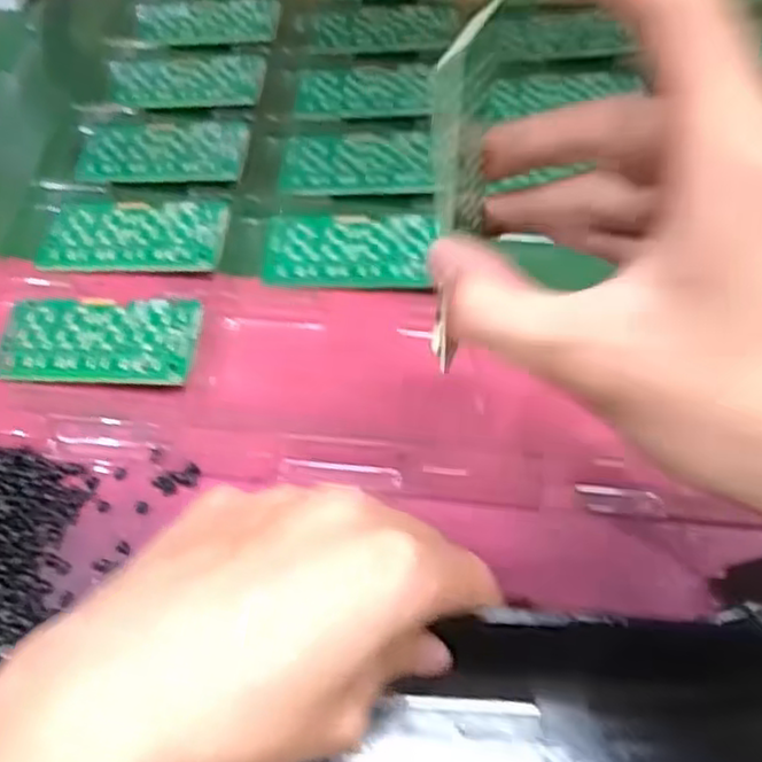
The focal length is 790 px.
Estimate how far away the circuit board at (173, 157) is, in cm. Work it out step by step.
Edges: (78, 155), (247, 152)
True span ≈ 9.6 cm
Span in pixels = √((247 − 78)² + (155 − 152)²) = 169 px
Depth = focal length × true span ÷ span in pixels = 790 × 9.6 ÷ 169 = 44.9 cm
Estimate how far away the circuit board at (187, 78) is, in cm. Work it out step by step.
Edges: (109, 82), (264, 78)
True span ≈ 9.6 cm
Span in pixels = √((264 − 109)² + (82 − 78)²) = 155 px
Depth = focal length × true span ÷ span in pixels = 790 × 9.6 ÷ 155 = 48.9 cm
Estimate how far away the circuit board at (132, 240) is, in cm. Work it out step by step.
Edges: (44, 235), (226, 235)
True span ≈ 9.5 cm
Span in pixels = 226 − 44 = 182 px
Depth = focal length × true span ÷ span in pixels = 790 × 9.5 ÷ 182 = 41.2 cm
